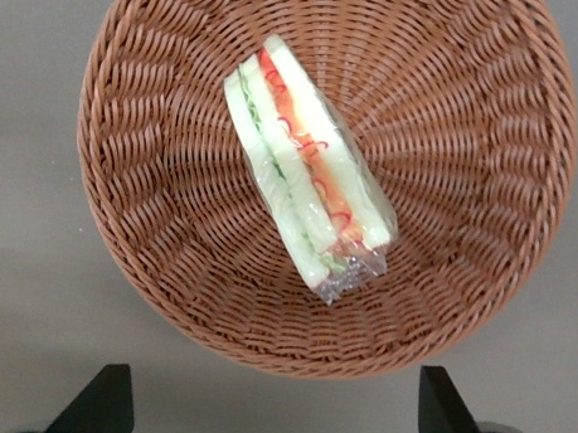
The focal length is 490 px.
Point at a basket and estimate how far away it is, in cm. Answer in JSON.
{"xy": [476, 160], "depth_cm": 32.6}
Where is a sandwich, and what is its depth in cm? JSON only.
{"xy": [306, 179], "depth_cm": 24.1}
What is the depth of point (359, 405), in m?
0.397
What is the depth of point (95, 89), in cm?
27.9
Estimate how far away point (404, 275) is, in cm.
34.7
